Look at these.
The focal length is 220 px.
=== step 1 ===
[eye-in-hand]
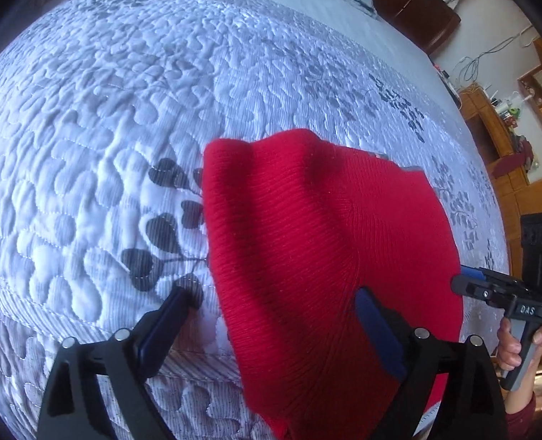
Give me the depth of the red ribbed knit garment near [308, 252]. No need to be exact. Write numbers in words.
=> Twelve centimetres.
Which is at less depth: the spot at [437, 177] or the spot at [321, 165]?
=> The spot at [321, 165].
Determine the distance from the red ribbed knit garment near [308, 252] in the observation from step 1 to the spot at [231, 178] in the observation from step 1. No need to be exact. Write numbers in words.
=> Six centimetres.
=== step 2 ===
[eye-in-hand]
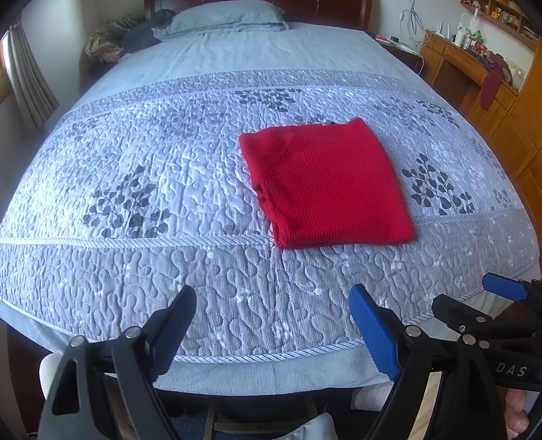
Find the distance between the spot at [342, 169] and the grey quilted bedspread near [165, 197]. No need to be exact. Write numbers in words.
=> Twenty-nine centimetres.
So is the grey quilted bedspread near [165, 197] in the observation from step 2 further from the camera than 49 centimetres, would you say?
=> Nope.
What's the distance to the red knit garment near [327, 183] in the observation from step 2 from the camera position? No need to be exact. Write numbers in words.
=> Thirty-one centimetres.
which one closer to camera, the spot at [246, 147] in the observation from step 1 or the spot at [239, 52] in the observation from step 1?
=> The spot at [246, 147] in the observation from step 1.
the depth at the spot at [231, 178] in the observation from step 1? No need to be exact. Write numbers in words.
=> Twelve centimetres.
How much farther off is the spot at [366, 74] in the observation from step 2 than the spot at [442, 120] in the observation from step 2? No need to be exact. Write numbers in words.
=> Fourteen centimetres.
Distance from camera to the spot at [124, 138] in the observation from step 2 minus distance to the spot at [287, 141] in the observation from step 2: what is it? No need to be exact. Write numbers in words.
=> Six centimetres.
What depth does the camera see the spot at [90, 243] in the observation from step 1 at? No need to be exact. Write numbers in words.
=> Nine centimetres.
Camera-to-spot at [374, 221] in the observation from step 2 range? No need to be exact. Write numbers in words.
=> Twenty-eight centimetres.
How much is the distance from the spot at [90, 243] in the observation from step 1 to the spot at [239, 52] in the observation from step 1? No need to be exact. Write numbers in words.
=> Twenty-five centimetres.
